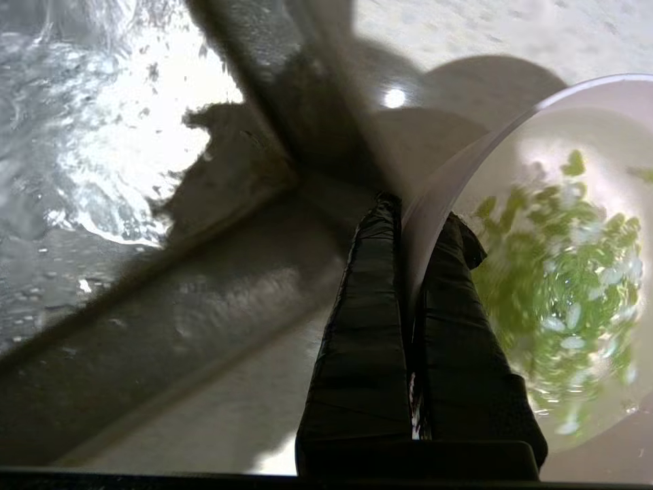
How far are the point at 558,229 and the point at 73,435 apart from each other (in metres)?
0.211

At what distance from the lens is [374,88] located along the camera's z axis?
0.573 feet

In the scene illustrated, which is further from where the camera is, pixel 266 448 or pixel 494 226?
pixel 266 448

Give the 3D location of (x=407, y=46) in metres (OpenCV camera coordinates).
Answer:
(0.032, -0.078, 0.174)

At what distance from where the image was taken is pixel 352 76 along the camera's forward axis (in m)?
0.172

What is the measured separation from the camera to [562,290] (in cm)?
15.3

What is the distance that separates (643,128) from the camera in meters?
0.138

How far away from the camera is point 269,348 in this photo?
0.625 ft

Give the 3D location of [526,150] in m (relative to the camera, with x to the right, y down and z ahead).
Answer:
(0.069, -0.032, 0.148)

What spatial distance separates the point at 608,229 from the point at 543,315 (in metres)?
0.039

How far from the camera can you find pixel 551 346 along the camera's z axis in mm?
154

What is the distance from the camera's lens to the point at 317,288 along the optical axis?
0.618 ft

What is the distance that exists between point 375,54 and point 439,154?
4.9 centimetres

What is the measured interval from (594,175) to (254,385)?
0.158m

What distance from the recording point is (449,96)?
183 millimetres

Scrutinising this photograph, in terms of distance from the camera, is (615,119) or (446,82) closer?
(615,119)

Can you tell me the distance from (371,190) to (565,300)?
0.285 feet

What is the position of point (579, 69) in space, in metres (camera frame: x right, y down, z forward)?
(0.115, -0.080, 0.194)

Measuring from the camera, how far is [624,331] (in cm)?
15.7

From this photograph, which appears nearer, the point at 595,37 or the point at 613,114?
the point at 613,114

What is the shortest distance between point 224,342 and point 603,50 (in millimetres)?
213
